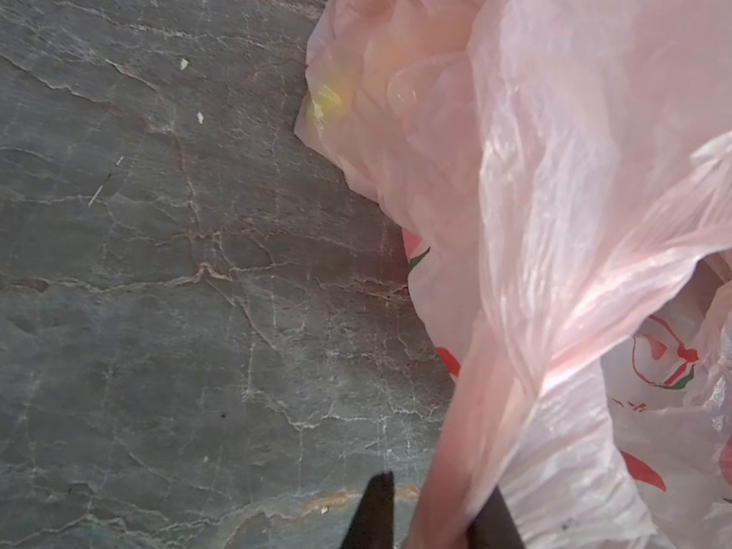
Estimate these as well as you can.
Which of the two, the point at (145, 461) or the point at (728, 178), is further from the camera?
point at (145, 461)
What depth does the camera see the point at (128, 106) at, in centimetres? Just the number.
23.5
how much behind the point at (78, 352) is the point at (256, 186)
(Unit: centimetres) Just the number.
4.4
